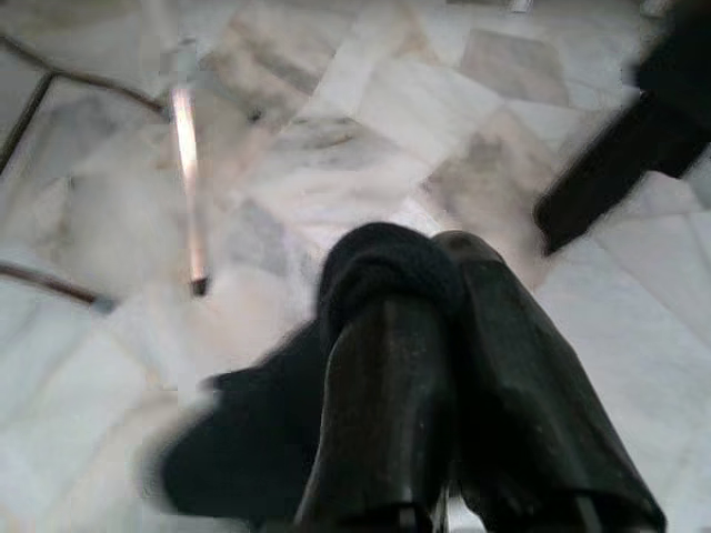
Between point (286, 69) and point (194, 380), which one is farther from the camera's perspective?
point (286, 69)

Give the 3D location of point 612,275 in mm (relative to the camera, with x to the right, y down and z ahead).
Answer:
(486, 24, 856)

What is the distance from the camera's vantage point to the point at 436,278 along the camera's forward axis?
0.06 metres

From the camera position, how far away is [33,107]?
820 millimetres

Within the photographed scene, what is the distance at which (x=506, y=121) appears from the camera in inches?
40.39

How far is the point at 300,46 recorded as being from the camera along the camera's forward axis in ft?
3.70

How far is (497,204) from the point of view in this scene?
2.983 ft

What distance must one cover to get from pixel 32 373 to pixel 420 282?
85.1cm

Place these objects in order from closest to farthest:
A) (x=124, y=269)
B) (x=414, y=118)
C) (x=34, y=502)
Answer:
(x=34, y=502) → (x=124, y=269) → (x=414, y=118)

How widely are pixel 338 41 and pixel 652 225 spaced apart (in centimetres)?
84.3

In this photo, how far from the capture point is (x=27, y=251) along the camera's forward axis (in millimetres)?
825

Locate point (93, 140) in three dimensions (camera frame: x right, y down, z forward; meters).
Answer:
(-0.556, -0.259, 0.944)

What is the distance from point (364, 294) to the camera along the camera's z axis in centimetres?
6.8

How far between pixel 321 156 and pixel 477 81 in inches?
17.65

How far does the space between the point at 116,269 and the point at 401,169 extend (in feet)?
1.91

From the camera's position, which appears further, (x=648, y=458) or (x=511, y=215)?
(x=511, y=215)

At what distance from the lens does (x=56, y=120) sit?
38.02 inches

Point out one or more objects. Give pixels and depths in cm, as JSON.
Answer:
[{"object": "cloth", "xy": [382, 267], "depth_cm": 6.5}]
